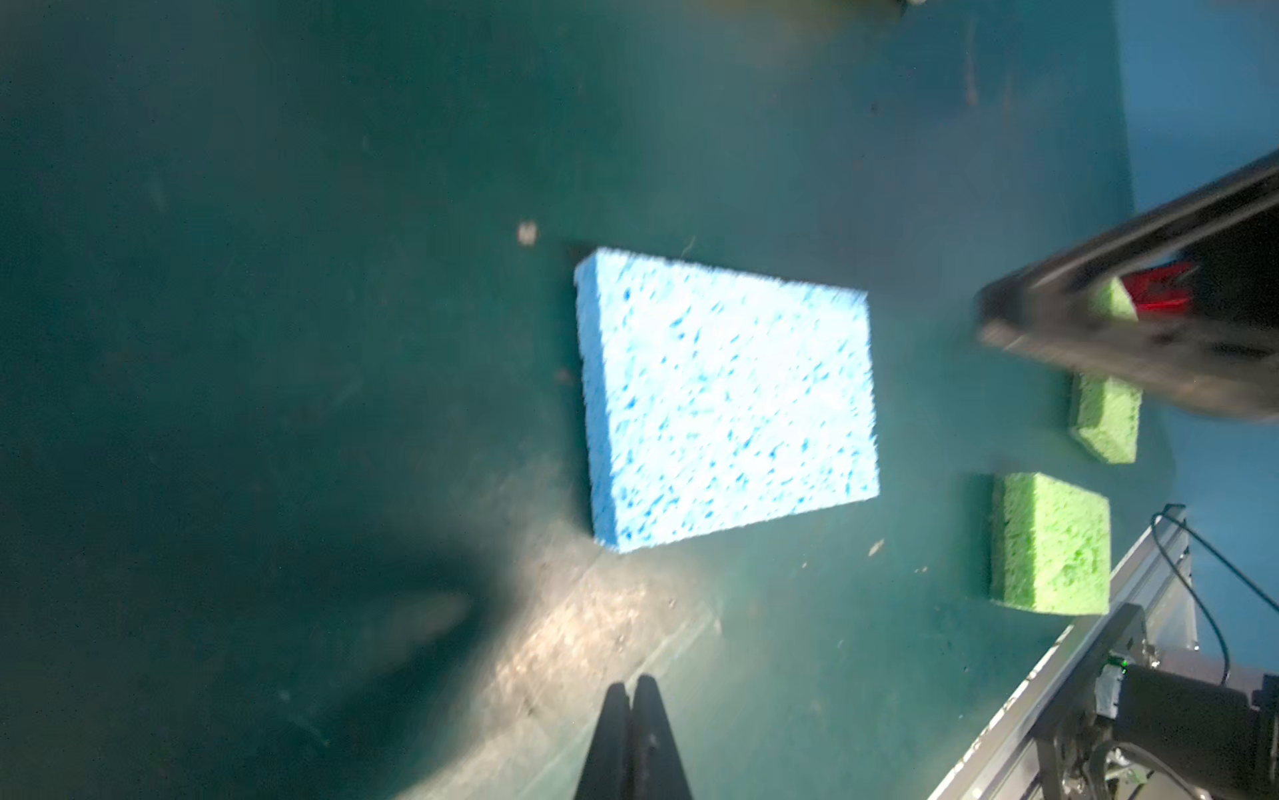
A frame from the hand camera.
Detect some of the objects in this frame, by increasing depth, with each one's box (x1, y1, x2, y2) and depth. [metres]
1. blue sponge: [575, 249, 879, 552], 0.133 m
2. green sponge: [991, 473, 1110, 615], 0.252 m

